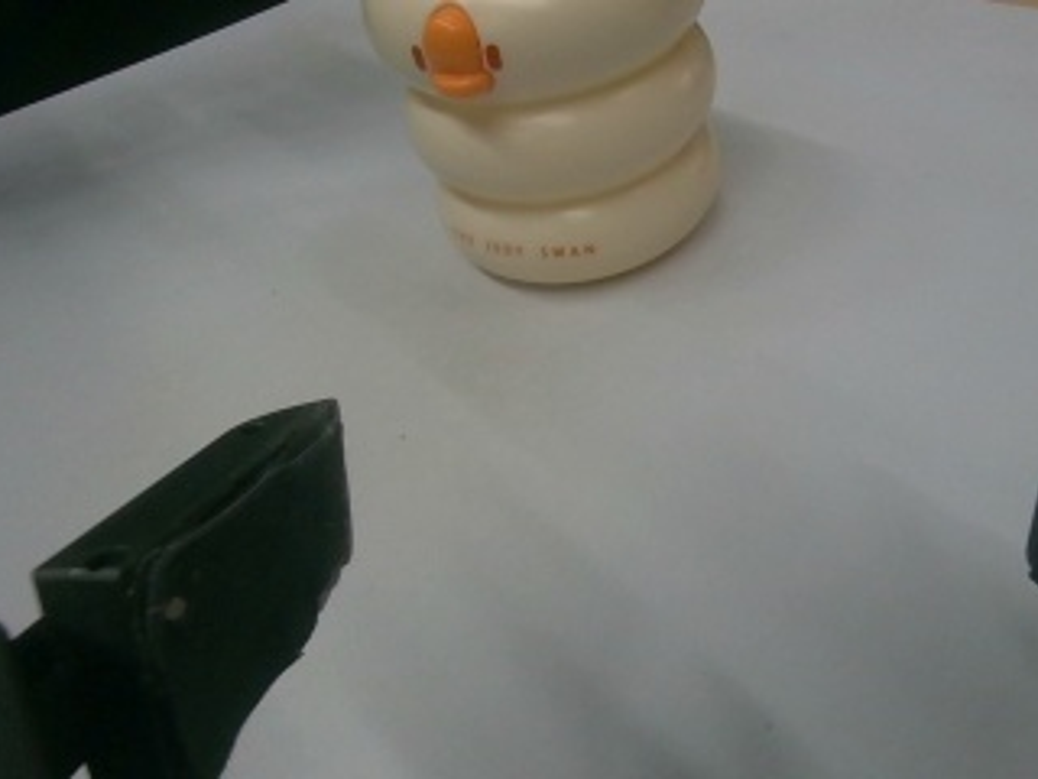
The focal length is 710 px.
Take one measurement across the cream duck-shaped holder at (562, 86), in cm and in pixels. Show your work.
True size ≈ 9.5 cm
Edges: (413, 141), (712, 141)
Apparent size = 712 - 413 = 299 px
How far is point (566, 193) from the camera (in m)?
0.21
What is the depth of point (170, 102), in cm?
41.5
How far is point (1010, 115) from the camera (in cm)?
27.2
